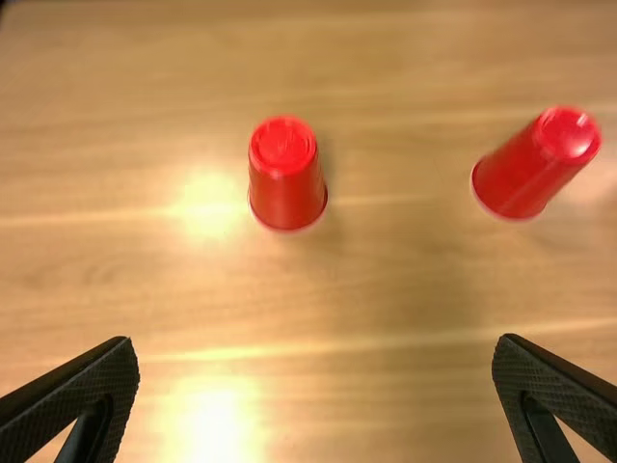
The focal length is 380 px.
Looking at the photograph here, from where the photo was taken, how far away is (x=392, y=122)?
1.612ft

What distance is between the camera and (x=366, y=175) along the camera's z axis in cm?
46.4

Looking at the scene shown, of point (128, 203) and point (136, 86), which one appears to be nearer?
point (128, 203)

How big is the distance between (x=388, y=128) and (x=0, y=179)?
18.90 inches

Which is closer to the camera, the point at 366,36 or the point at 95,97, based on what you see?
the point at 95,97

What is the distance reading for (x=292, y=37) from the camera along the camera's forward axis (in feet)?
1.76

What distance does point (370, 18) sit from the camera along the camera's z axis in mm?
552

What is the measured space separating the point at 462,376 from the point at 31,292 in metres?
0.47

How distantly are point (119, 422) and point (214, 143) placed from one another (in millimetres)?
433

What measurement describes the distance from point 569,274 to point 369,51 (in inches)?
15.14

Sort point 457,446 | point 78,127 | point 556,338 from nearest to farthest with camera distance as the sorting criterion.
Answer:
1. point 457,446
2. point 556,338
3. point 78,127

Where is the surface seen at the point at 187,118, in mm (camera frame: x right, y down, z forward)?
(-160, -144, 485)

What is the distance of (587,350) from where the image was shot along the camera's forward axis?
0.40 metres

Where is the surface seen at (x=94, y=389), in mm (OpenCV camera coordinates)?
(-40, 29, 68)

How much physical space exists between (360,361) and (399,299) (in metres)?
0.08

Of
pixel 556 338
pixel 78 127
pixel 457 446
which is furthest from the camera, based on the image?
pixel 78 127

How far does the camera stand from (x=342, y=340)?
1.304 ft

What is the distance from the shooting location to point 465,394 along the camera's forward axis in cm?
38.2

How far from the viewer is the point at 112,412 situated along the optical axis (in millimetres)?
73

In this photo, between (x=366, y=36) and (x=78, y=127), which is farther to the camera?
(x=366, y=36)

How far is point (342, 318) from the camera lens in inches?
15.94

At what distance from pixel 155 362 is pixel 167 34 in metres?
0.44

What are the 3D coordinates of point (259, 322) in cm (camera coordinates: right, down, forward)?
(-5.5, 9.9, 40.1)
